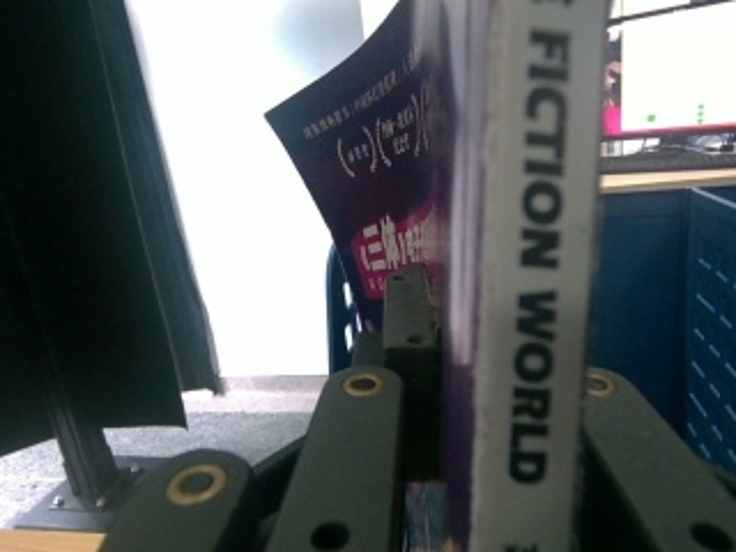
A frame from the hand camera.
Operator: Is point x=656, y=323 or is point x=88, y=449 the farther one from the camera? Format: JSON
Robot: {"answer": "point x=88, y=449"}
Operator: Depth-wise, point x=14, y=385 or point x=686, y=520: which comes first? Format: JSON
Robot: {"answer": "point x=686, y=520"}
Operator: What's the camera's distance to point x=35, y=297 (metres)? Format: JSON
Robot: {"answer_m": 1.33}
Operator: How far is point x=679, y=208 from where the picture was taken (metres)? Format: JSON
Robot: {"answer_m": 0.24}
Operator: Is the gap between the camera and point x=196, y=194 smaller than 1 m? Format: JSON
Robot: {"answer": false}
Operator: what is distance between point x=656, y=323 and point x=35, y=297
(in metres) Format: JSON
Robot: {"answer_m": 1.46}
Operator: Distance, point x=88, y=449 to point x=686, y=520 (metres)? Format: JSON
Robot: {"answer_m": 1.68}
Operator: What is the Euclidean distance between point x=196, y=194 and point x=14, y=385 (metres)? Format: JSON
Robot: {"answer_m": 0.78}
